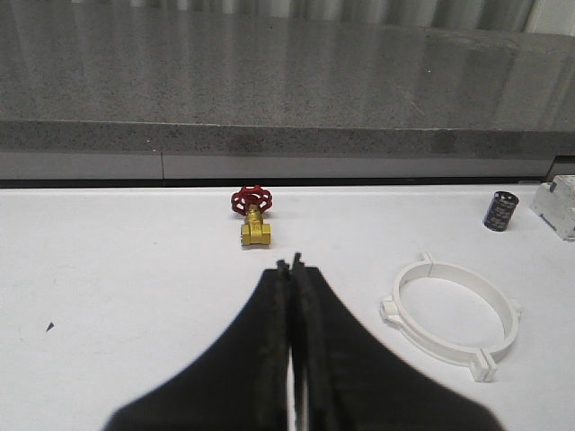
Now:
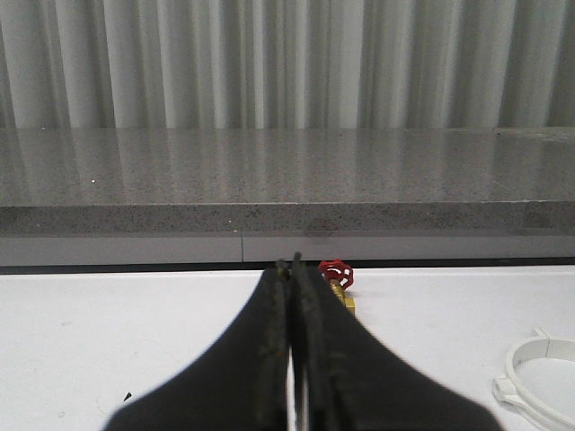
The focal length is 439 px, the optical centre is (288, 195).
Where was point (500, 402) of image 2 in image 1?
[384, 320]
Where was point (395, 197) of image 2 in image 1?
[317, 121]
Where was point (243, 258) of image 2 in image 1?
[163, 175]
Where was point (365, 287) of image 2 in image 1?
[281, 208]
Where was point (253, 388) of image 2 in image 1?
on the gripper
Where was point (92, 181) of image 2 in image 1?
out of view
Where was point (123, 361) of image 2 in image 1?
[43, 289]
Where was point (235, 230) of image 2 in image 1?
[154, 149]
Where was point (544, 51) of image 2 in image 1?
out of view
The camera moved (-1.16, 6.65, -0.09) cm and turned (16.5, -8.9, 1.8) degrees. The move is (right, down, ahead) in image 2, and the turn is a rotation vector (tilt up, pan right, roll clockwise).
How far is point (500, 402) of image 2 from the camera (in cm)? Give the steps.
In image 1: (384, 320)
Lens distortion: small
Without the rotation = (384, 320) rotated by (-16.5, 8.9, -1.8) degrees = (486, 480)
Shift in y = 480 - 402 = 78 px
Pixels from centre = 480 - 195 = 285 px
Depth = (focal length × move down - pixels from centre × move ahead) / shift = (439 × 6.65 - 285 × (-0.09)) / 78 = (2919.35 - (-25.65)) / 78 = 2945 / 78 = 37.8 cm
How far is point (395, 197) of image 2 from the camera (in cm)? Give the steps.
In image 1: (317, 121)
Lens distortion: small
Without the rotation = (317, 121) rotated by (-16.5, 8.9, -1.8) degrees = (386, 246)
Shift in y = 246 - 197 = 49 px
Pixels from centre = 246 - 195 = 51 px
Depth = (focal length × move down - pixels from centre × move ahead) / shift = (439 × 6.65 - 51 × (-0.09)) / 49 = (2919.35 - (-4.59)) / 49 = 2923.94 / 49 = 59.7 cm
